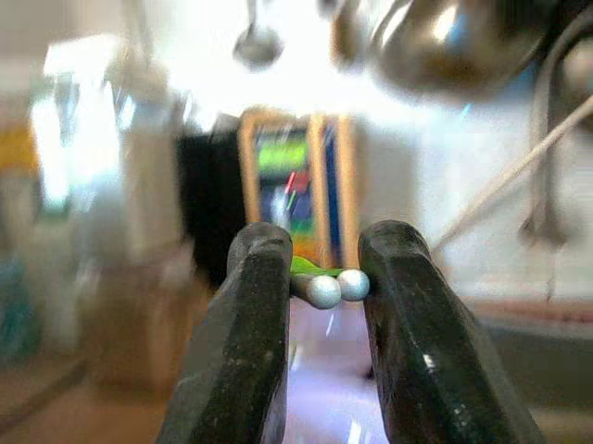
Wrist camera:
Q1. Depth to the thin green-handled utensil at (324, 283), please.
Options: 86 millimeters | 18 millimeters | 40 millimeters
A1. 86 millimeters

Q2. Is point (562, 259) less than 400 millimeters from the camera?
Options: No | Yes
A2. No

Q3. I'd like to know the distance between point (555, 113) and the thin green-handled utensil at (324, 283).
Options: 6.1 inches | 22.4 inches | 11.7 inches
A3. 22.4 inches

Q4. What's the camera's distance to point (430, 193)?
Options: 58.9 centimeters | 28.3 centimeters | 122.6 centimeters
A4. 58.9 centimeters

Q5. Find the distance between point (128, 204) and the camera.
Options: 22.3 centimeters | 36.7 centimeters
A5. 36.7 centimeters

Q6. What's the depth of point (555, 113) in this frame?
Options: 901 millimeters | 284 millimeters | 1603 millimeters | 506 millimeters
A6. 506 millimeters

